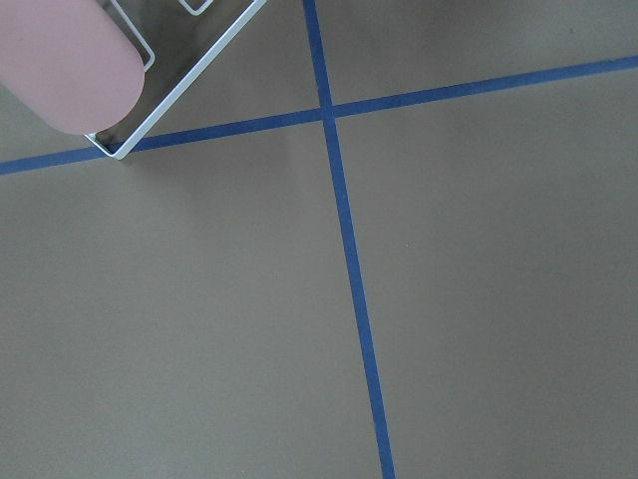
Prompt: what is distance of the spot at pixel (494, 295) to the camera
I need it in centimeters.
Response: Around 37.3 centimeters.

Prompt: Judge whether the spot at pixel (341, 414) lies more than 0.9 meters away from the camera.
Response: Nope.

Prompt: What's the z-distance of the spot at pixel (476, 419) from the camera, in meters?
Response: Around 0.374 meters.

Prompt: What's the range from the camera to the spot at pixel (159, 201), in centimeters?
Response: Around 37.1 centimeters.

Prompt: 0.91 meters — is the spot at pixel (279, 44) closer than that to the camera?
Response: Yep.

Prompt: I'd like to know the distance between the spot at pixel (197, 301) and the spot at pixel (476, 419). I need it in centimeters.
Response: Around 24.4 centimeters.

